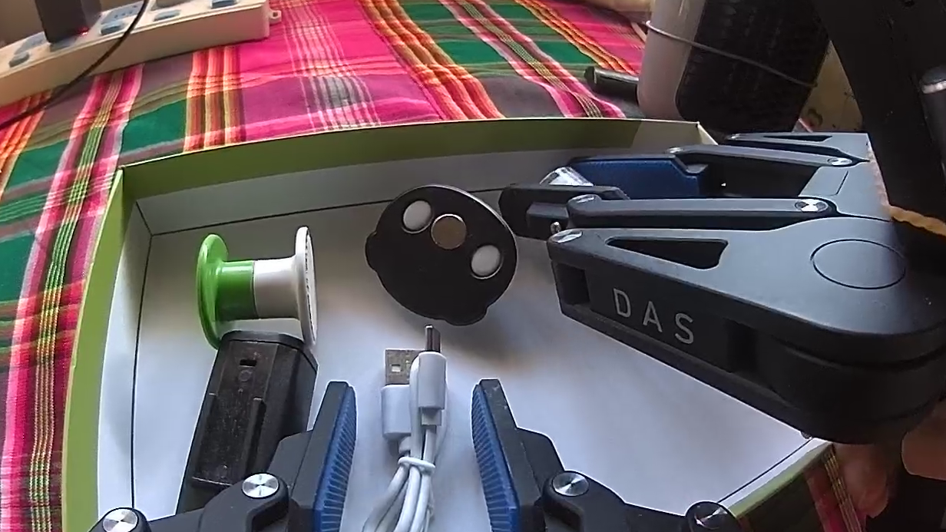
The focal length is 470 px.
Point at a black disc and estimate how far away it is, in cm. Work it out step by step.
Pixel: (439, 249)
Edges: (386, 206), (496, 299)
Span in the image = sqrt((496 - 386)**2 + (299 - 206)**2) = 144 px
Physical span ~ 4.6 cm
Distance from the camera = focal length * physical span / span in the image = 470 * 4.6 / 144 = 15.0 cm
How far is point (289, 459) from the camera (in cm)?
8.8
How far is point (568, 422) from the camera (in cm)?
13.1
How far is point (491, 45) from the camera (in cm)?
29.1
